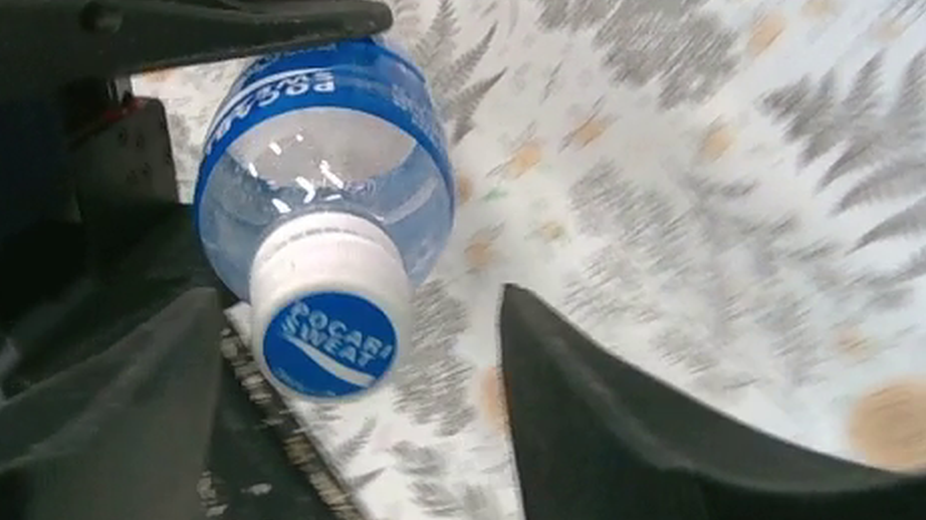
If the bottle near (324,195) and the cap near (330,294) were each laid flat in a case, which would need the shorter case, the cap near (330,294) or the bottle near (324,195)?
The cap.

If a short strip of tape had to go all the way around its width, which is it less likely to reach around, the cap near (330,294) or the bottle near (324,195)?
The bottle.

